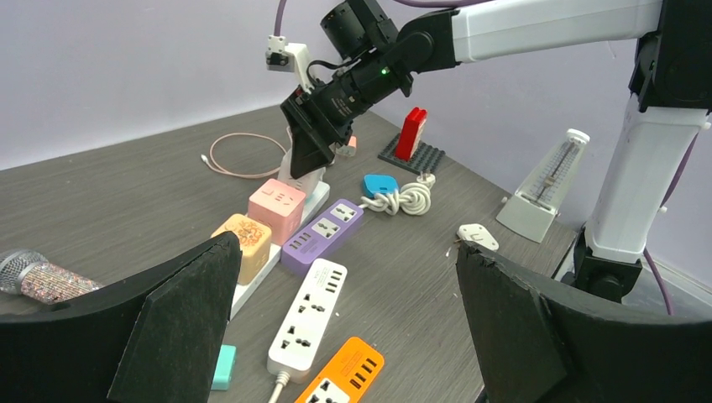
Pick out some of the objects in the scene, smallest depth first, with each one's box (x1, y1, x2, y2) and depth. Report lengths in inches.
- orange power strip: [296, 337, 385, 403], 15.2 in
- glittery microphone: [0, 249, 102, 304], 15.3 in
- white power strip: [267, 259, 347, 401], 15.4 in
- pink cube: [248, 179, 306, 246], 19.0 in
- purple power strip: [280, 199, 364, 276], 21.5 in
- white coiled cable: [359, 173, 436, 216], 25.8 in
- teal block: [363, 174, 398, 199], 27.3 in
- red plastic block: [394, 107, 427, 161], 30.2 in

